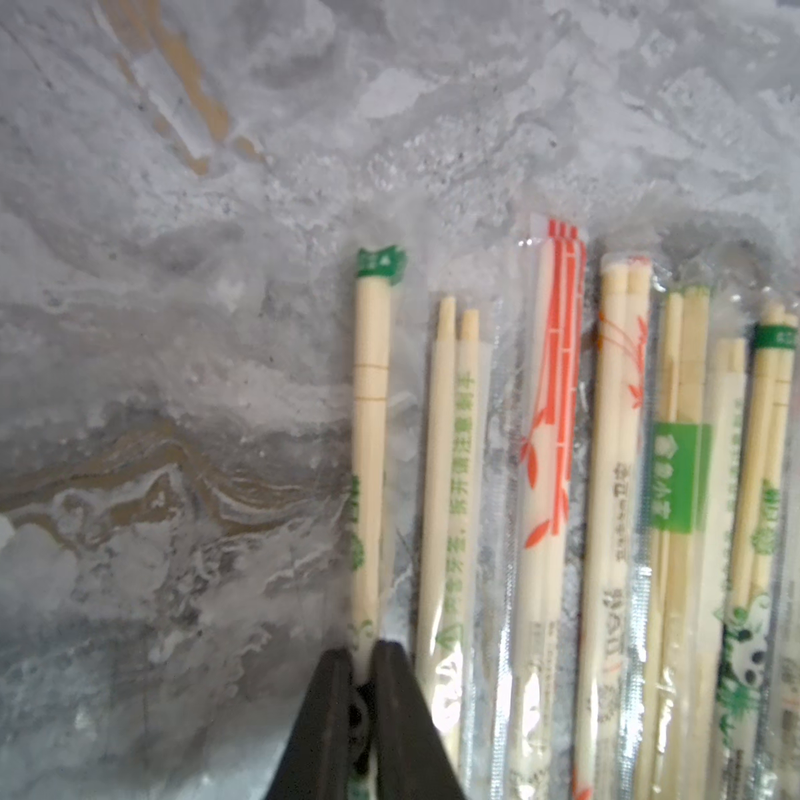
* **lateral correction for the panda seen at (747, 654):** right
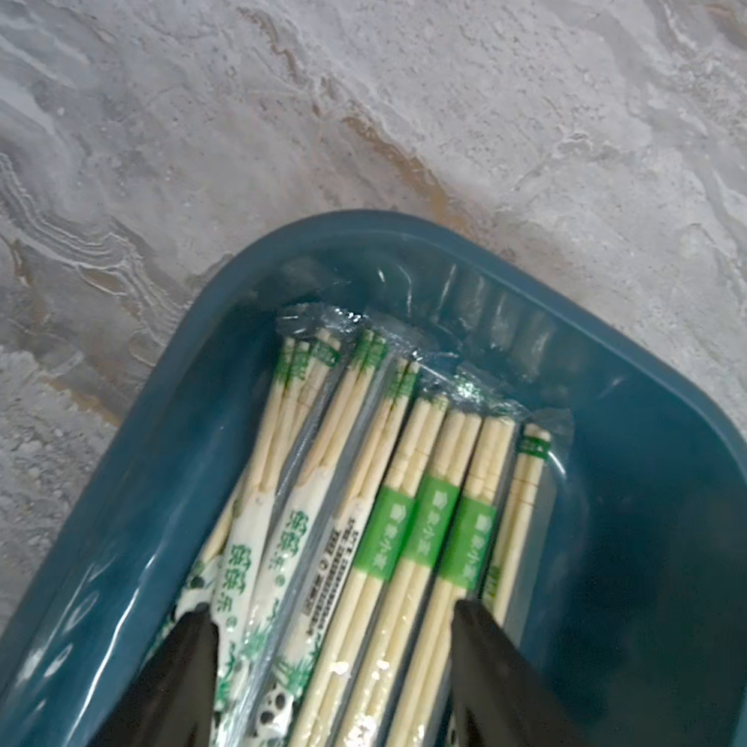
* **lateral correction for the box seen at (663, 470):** right
